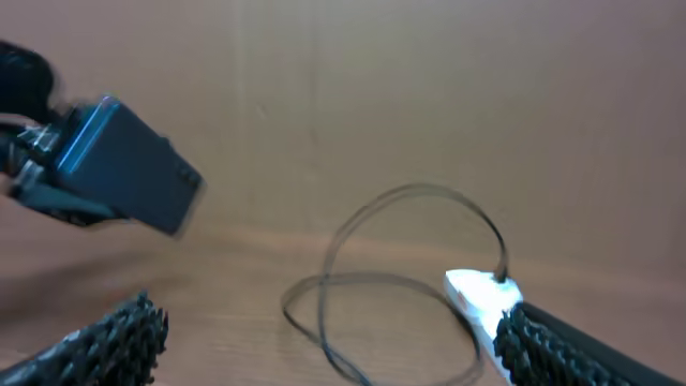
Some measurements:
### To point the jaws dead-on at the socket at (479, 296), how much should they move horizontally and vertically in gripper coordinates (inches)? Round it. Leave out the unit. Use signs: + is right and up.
(+6, -8)

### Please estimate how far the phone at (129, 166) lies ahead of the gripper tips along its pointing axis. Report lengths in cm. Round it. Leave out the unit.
22

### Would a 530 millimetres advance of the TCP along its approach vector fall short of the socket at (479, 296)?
no

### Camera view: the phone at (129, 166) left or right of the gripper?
left

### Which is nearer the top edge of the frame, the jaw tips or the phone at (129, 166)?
the phone at (129, 166)

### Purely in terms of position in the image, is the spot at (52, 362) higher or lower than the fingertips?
lower

